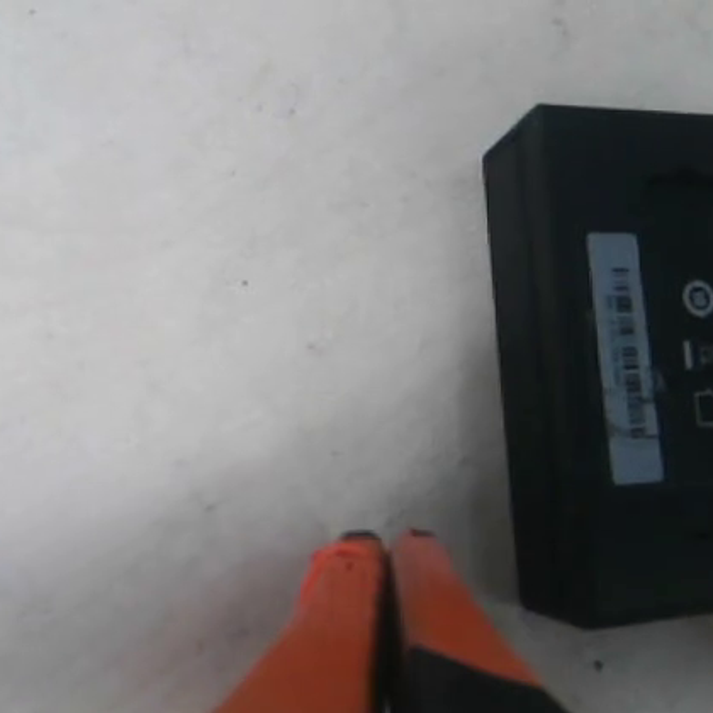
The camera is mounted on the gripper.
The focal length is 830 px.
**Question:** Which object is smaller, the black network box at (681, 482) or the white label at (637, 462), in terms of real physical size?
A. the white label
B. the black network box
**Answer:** A

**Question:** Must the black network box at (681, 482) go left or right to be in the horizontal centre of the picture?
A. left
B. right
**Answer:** A

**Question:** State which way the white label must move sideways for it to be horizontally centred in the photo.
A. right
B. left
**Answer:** B

